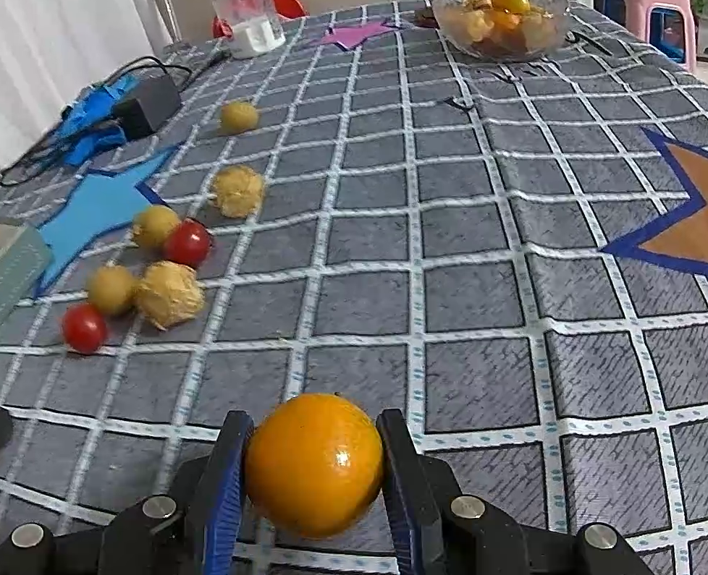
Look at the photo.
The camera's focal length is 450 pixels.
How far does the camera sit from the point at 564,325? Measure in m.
Roughly 0.150 meters from the viewpoint.
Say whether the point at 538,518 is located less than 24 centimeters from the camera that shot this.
yep
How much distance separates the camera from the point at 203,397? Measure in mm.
Roughly 158 millimeters.
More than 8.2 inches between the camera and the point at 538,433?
nope
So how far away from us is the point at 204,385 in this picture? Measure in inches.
Somewhere near 6.4 inches.
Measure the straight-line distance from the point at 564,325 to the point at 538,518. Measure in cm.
Straight line: 7.0 centimeters.
